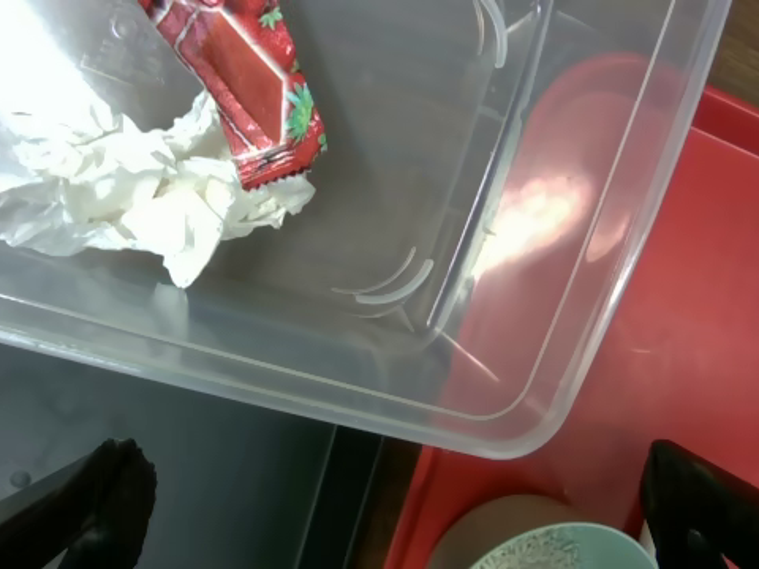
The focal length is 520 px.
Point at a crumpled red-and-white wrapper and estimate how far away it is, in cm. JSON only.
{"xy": [247, 79], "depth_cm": 16.9}
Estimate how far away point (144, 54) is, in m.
0.197
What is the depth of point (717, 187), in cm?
26.2
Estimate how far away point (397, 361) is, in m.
0.231
